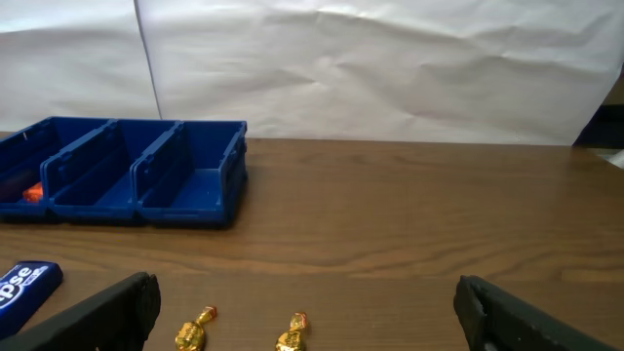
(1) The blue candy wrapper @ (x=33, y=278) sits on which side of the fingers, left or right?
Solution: Left.
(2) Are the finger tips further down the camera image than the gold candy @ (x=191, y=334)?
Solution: No.
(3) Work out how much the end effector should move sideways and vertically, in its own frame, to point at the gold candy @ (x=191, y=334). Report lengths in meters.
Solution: Left: 0.098 meters; down: 0.158 meters.
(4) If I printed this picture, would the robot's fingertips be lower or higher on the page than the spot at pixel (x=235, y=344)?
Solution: Higher.
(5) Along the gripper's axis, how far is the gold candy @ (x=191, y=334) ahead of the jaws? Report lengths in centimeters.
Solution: About 9.0 centimeters.
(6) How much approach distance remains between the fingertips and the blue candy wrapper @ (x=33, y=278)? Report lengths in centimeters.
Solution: About 12.8 centimeters.
